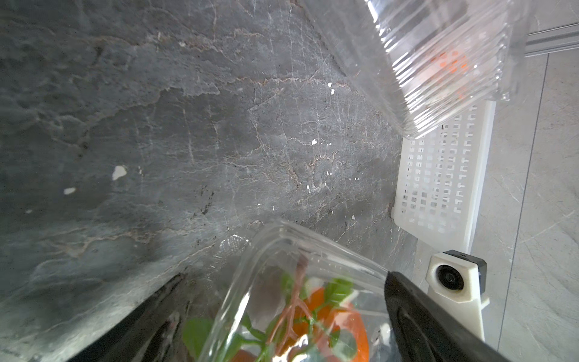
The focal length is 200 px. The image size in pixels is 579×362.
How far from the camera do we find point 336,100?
198mm

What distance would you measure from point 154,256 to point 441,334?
122 mm

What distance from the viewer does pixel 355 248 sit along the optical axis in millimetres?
270

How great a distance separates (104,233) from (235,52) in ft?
0.36

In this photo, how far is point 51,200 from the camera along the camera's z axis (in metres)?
0.08

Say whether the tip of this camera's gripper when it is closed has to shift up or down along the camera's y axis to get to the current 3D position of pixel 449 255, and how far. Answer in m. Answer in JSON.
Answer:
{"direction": "down", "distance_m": 0.022}

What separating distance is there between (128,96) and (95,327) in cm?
9.7

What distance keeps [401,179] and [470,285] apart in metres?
0.19

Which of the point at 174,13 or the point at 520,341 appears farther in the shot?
the point at 520,341

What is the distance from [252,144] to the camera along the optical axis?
0.446 feet

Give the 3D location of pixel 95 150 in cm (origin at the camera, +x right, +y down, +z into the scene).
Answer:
(-7.9, -0.8, 8.3)

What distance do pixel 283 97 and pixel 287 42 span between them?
0.119 feet

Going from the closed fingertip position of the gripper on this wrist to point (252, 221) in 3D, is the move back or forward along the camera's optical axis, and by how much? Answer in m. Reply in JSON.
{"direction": "forward", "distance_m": 0.049}

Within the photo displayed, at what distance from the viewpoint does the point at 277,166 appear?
15.4 cm

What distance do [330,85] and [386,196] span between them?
8.52 inches

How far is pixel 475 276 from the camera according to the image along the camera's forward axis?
171 mm

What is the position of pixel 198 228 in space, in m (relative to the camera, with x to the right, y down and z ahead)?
(-0.052, 0.030, 0.117)

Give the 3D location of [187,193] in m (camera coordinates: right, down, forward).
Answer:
(-0.055, 0.010, 0.110)

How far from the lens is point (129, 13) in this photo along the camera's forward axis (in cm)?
8.5

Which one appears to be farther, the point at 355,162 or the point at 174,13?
the point at 355,162

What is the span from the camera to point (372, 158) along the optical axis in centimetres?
27.4

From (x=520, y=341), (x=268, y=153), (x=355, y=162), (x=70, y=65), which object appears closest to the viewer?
(x=70, y=65)

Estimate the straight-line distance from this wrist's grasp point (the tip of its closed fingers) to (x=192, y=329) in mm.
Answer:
74

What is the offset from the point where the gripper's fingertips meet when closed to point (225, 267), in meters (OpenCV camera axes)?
(-0.041, 0.007, 0.038)

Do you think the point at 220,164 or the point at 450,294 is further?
the point at 450,294

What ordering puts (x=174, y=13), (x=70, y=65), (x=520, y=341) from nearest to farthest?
(x=70, y=65)
(x=174, y=13)
(x=520, y=341)

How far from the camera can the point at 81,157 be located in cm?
8.0
